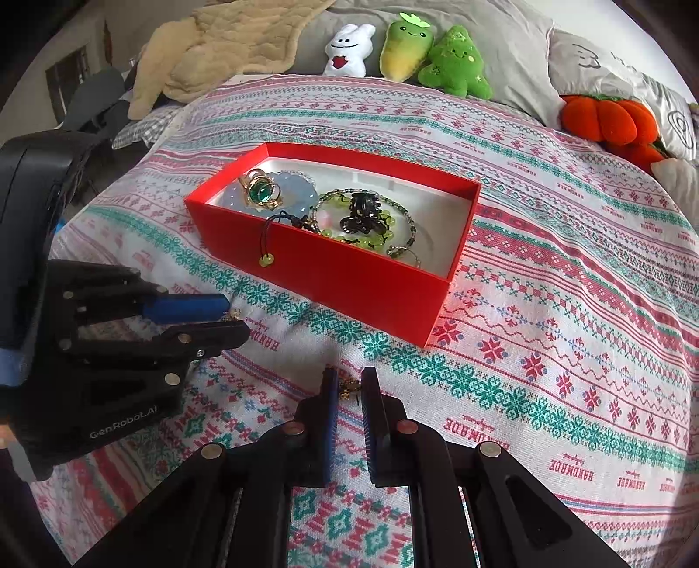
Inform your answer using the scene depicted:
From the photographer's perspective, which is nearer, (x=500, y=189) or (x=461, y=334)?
(x=461, y=334)

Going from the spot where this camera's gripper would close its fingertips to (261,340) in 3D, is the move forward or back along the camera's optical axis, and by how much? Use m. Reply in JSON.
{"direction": "forward", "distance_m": 0.024}

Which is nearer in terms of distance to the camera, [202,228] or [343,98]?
[202,228]

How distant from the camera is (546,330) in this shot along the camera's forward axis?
0.456 ft

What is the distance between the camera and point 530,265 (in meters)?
0.171

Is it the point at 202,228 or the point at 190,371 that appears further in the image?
the point at 202,228

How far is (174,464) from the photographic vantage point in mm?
100

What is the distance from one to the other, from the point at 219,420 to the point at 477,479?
0.406ft

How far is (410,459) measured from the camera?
7.1 centimetres

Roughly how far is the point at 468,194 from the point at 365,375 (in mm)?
127

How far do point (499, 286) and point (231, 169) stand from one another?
21.5 cm

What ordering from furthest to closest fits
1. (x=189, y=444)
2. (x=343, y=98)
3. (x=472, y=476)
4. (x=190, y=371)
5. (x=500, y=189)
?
(x=343, y=98)
(x=500, y=189)
(x=190, y=371)
(x=189, y=444)
(x=472, y=476)

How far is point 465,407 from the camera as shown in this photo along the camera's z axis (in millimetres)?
124

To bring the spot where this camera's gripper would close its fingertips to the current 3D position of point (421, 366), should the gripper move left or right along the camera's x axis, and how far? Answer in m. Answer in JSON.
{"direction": "right", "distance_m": 0.037}

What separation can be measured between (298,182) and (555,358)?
0.204m

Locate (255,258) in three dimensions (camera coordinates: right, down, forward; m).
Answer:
(-0.060, -0.031, 0.161)

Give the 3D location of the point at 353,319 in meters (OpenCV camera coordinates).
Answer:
(0.002, 0.007, 0.156)

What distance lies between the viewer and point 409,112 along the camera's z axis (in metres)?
0.300

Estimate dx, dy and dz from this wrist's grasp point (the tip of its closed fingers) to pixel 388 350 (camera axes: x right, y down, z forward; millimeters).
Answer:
(19, -13, 15)

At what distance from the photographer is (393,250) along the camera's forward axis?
14.0cm

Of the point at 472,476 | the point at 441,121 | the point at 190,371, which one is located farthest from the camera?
the point at 441,121

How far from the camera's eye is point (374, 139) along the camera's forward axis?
0.821ft

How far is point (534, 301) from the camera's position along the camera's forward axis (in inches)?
5.98

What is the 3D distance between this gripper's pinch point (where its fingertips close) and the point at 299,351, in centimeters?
3.7

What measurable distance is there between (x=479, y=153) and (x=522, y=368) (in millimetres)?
265

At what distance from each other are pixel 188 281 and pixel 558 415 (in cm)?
26.7

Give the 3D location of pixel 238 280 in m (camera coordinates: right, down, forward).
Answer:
(-0.078, -0.019, 0.178)
